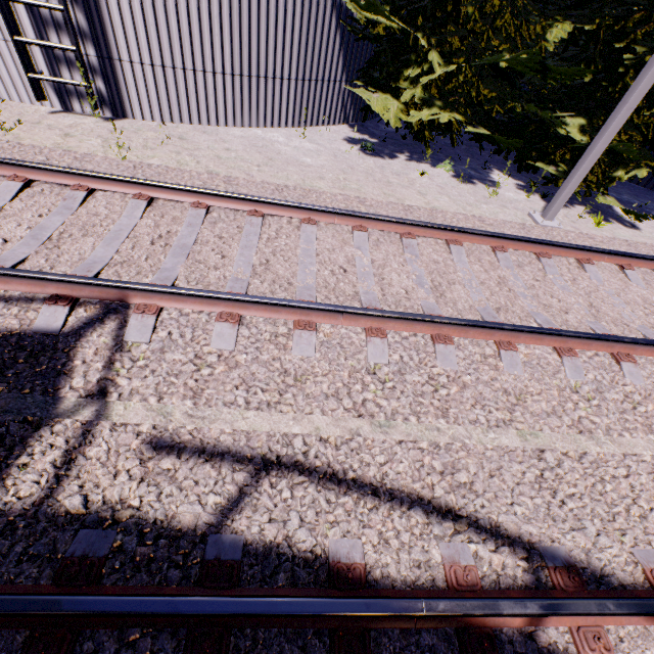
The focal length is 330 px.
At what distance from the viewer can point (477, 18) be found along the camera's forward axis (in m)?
6.19

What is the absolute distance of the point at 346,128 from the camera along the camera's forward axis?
28.9 ft

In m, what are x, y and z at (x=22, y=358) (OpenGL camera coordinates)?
(-2.61, -0.27, -2.81)

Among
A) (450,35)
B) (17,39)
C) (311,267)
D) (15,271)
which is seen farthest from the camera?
(450,35)

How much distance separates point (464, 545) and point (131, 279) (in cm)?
391

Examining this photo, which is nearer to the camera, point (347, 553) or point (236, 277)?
point (347, 553)

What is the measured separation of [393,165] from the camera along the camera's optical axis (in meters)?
7.56

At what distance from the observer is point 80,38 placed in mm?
5832

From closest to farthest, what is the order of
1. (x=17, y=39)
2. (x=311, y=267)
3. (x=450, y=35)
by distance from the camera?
(x=311, y=267) → (x=17, y=39) → (x=450, y=35)

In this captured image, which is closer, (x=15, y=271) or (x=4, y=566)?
(x=4, y=566)

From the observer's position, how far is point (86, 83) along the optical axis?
5969mm

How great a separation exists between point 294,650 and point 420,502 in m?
1.22

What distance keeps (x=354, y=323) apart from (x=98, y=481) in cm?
252

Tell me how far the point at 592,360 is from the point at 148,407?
4790 millimetres

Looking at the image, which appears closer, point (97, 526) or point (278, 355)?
point (97, 526)

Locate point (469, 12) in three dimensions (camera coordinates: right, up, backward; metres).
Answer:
(2.67, 5.89, -6.13)

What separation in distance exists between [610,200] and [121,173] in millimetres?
9932

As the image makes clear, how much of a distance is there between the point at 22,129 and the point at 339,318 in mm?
6810

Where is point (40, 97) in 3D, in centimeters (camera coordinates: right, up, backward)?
(-540, 432, -616)

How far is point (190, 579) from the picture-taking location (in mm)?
1944

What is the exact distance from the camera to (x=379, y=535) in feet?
7.48

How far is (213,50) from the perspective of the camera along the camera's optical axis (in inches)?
252

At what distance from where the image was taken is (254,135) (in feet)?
24.2
